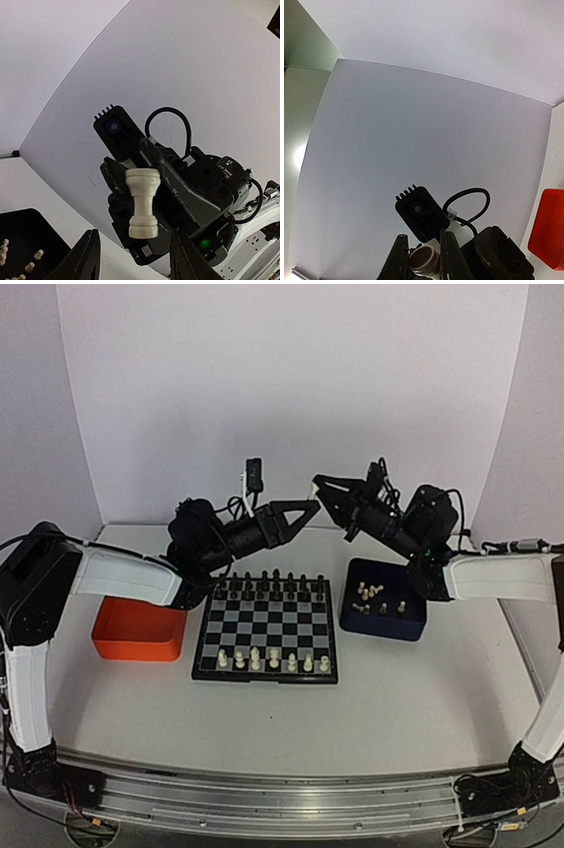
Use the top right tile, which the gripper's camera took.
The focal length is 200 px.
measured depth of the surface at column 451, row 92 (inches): 29.7
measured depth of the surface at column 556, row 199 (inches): 18.7
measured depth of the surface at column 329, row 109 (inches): 31.9
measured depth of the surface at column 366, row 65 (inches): 32.3
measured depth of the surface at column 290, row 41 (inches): 35.3
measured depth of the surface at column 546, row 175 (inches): 23.6
